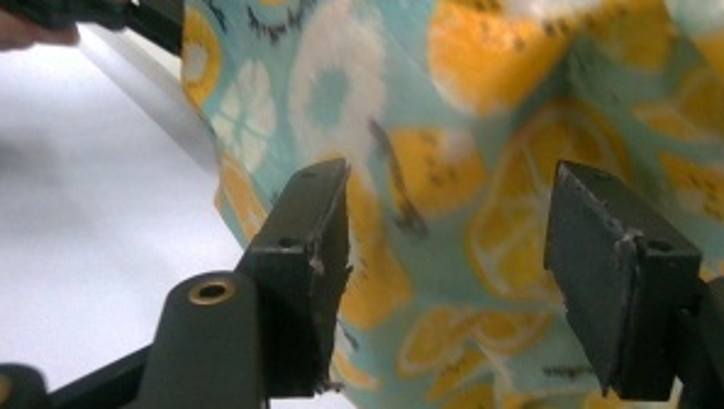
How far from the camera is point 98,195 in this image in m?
0.358

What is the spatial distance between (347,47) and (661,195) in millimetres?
87

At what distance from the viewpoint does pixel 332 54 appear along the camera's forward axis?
0.474ft

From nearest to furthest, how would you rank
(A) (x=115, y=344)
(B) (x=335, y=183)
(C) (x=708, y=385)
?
(C) (x=708, y=385) < (B) (x=335, y=183) < (A) (x=115, y=344)

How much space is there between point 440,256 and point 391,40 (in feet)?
0.190

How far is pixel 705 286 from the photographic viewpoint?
7.0 cm

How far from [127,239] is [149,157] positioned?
70 mm

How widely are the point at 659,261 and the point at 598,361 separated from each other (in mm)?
22

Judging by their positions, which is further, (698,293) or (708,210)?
(708,210)

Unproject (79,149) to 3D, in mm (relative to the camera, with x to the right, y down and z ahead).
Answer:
(-201, -40, 389)

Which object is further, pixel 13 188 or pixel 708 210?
pixel 13 188

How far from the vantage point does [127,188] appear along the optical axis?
14.10 inches

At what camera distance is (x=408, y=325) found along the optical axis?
157mm

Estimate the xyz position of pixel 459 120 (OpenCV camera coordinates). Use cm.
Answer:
(2.2, -1.9, 11.9)

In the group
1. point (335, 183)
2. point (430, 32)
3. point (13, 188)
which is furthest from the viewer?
point (13, 188)

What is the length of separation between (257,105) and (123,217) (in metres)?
0.204

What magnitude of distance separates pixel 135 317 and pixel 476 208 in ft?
0.757

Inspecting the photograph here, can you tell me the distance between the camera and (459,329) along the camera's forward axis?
15.9 centimetres

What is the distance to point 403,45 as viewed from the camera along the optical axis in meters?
0.127

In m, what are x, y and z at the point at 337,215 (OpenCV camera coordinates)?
(-0.004, 0.002, 0.093)

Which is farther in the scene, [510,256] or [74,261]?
[74,261]

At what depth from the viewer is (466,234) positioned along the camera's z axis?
132 mm

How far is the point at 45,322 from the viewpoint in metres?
0.302
